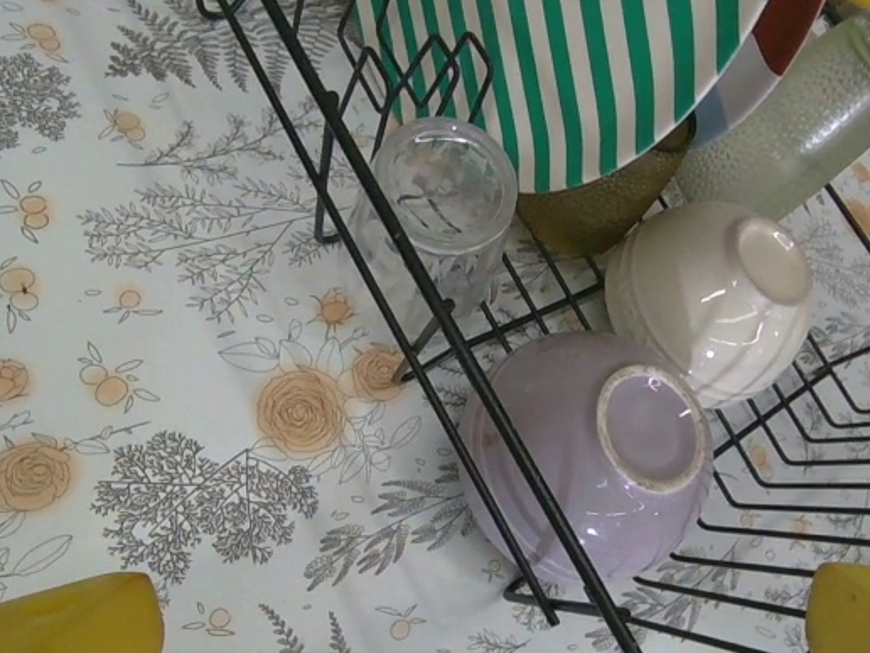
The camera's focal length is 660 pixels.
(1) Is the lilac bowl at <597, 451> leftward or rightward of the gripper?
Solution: right
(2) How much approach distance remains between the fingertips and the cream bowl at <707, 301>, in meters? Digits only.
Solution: 0.223
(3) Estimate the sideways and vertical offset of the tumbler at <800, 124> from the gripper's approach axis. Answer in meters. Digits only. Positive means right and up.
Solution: [0.175, 0.033]
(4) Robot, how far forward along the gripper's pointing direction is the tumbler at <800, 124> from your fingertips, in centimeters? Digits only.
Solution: 30.0
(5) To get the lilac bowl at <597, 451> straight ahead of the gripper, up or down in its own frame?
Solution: down
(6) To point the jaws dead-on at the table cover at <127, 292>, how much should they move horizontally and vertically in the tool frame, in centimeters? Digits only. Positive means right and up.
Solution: [-15.2, -2.6]
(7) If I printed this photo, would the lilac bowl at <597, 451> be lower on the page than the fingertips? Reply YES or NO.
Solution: NO
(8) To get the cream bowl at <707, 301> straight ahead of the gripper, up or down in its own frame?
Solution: down
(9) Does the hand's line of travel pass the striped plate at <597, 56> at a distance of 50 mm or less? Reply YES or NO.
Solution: NO
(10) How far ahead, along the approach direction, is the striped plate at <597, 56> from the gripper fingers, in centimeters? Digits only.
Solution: 23.4
